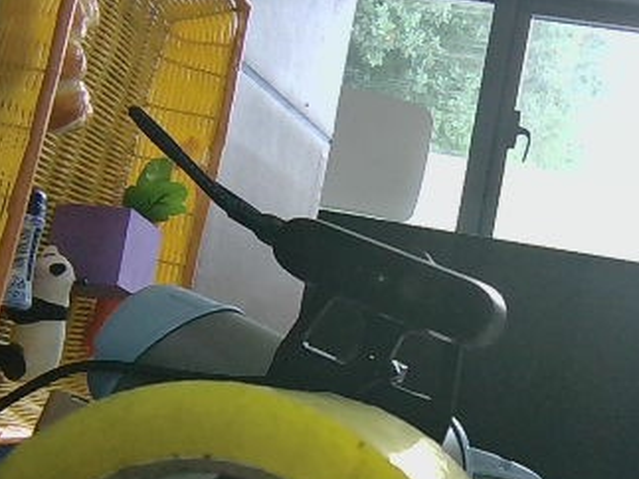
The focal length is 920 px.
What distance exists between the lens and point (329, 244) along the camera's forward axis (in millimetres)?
365

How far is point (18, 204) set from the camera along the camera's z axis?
58.1cm

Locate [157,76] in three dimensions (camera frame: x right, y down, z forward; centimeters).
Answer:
(-14.1, -14.3, 85.2)

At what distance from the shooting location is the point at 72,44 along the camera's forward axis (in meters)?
0.630

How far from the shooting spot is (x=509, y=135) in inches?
104.05

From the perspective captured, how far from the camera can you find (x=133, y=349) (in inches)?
18.91

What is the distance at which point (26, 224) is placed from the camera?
24.13 inches

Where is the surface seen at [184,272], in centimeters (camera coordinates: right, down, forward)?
(-11.9, 3.0, 84.4)

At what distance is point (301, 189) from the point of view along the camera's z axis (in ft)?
4.318

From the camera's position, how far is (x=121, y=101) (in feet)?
2.628

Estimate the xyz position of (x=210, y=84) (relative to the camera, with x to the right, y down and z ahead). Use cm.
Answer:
(-9.6, -13.9, 86.4)

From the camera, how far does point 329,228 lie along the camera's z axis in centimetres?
36.6
